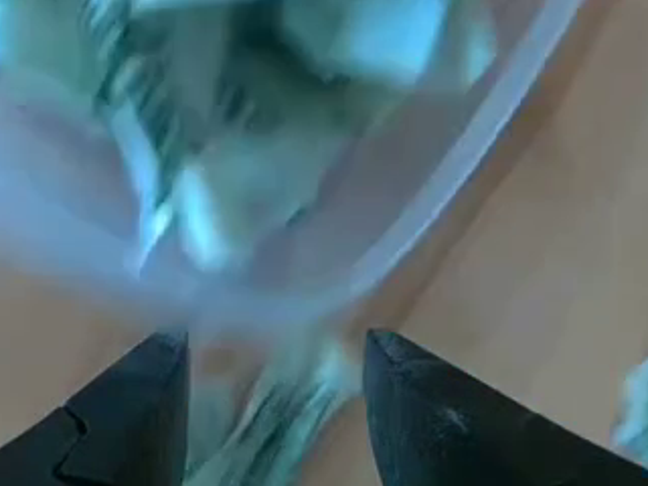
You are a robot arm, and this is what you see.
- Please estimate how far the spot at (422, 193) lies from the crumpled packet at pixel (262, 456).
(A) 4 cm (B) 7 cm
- B
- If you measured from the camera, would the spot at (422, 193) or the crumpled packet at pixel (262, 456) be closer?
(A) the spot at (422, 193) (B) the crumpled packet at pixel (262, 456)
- B
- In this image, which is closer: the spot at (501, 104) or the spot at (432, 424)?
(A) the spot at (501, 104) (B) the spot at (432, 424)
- B
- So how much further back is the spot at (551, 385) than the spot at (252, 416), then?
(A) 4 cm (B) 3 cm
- A
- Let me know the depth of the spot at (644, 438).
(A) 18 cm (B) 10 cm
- A
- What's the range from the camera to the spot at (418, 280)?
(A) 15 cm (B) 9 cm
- A
